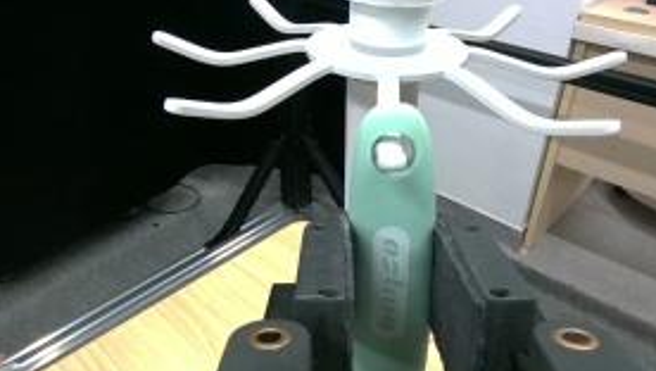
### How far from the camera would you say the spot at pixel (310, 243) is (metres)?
The spot at pixel (310, 243) sits about 0.09 m away.

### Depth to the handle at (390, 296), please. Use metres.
It's about 0.10 m away.

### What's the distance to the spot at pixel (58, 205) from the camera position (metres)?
It's roughly 1.49 m from the lens.

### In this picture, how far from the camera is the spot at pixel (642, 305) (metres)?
Looks like 1.44 m.

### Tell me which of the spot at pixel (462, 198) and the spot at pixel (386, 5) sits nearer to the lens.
The spot at pixel (386, 5) is closest.

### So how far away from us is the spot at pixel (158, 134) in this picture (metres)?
1.65 m from the camera.

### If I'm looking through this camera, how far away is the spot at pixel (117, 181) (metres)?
The depth is 1.61 m.

